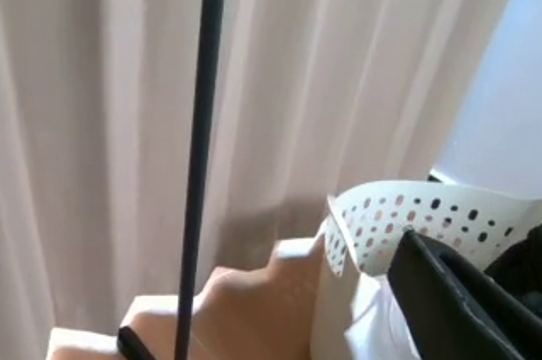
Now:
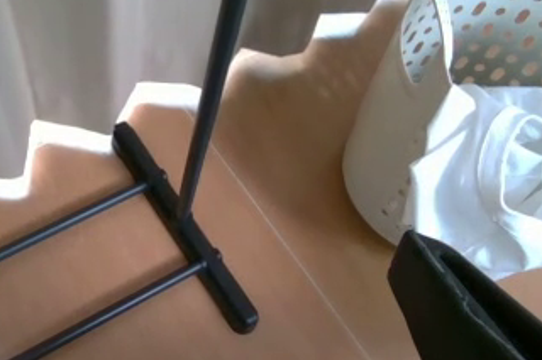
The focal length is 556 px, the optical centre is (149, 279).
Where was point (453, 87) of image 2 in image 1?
[362, 274]
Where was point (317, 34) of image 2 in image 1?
[277, 254]
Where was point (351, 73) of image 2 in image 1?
[308, 282]
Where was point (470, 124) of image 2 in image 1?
[378, 299]
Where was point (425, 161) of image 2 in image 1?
[354, 328]
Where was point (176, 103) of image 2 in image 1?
[168, 311]
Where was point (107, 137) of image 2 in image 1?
[113, 338]
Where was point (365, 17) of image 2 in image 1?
[313, 241]
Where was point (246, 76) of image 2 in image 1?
[224, 288]
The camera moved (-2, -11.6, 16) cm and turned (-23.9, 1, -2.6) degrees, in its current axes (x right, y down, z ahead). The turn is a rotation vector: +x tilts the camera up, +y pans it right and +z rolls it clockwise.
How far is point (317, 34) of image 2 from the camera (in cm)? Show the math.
In image 1: (277, 254)
Lens distortion: small
Corrected for the turn = (277, 254) rotated by (23.9, -1, 2.6) degrees = (287, 10)
Disparity in x = 287 - 317 = -30 px
Pixels from centre = 287 - 149 = 138 px
Depth = (focal length × move right - pixels from centre × move ahead) / disparity = (556 × (-2) - 138 × 16) / (-30) = (-1112 - 2208) / (-30) = -3320 / (-30) = 110.7 cm
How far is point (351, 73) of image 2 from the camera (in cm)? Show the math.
In image 1: (308, 282)
Lens distortion: small
Corrected for the turn = (308, 282) rotated by (23.9, -1, 2.6) degrees = (316, 45)
Disparity in x = 316 - 351 = -35 px
Pixels from centre = 316 - 149 = 167 px
Depth = (focal length × move right - pixels from centre × move ahead) / disparity = (556 × (-2) - 167 × 16) / (-35) = (-1112 - 2672) / (-35) = -3784 / (-35) = 108.1 cm
